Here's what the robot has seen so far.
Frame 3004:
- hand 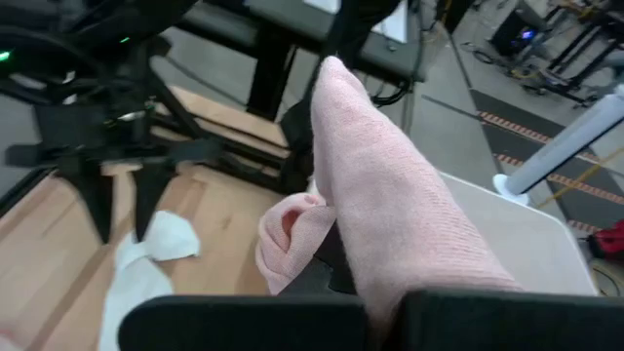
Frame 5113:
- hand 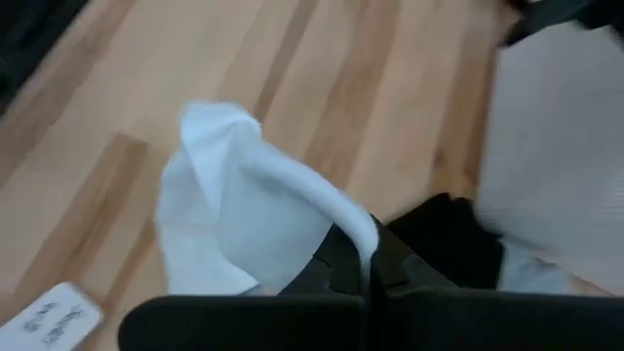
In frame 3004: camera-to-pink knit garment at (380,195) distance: 0.3 ft
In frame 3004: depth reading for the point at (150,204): 1.0 ft
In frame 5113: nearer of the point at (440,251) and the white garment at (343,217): the white garment at (343,217)
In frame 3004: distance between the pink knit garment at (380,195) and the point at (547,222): 1.6 ft
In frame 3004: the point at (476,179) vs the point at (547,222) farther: the point at (476,179)
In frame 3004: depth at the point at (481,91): 10.7 ft
